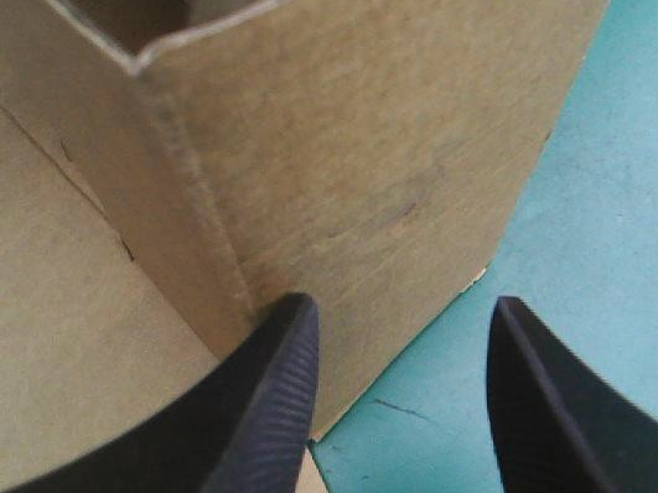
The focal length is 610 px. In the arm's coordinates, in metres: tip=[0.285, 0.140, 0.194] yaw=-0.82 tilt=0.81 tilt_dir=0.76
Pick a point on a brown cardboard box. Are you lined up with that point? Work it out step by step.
Brown cardboard box: at (331, 141)
Where the gripper would land if lowered vertically: (396, 401)
Offset right in the picture ≈ -0.012 m
Offset up in the picture ≈ 0.022 m
Picture right, in the arm's axes = (cos(yaw), sin(yaw)) = (cos(-0.82), sin(-0.82)) = (0.682, -0.731)
Picture up, in the arm's axes = (-sin(yaw), cos(yaw)) = (0.731, 0.682)
Move = offset right × picture right + offset up × picture up = -0.012 × (0.682, -0.731) + 0.022 × (0.731, 0.682) = (0.008, 0.024) m
Goal = tip + move = (0.285, 0.140) + (0.008, 0.024) = (0.293, 0.164) m
Distance to move = √(0.008² + 0.024²) = 0.025 m
Lined up (within 0.02 m)? 0.025 ≥ 0.02, so no
